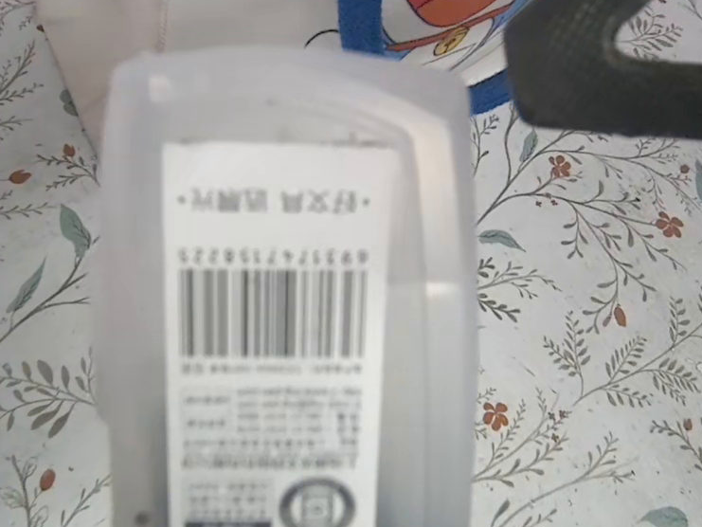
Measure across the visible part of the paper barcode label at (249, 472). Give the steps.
Physical size: about 2.5 cm
Endpoints: (168, 470), (376, 477)
Size in the image = sqrt((376 - 168)^2 + (477 - 470)^2) = 208 px
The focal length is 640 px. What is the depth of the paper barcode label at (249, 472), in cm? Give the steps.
Distance = focal length * physical size / size in the image = 640 * 2.5 / 208 = 7.7 cm
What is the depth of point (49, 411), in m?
0.273
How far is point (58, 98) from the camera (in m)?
0.341
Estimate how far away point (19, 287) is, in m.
0.293
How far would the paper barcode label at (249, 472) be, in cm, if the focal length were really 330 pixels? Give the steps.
Distance = focal length * physical size / size in the image = 330 * 2.5 / 208 = 4.0 cm
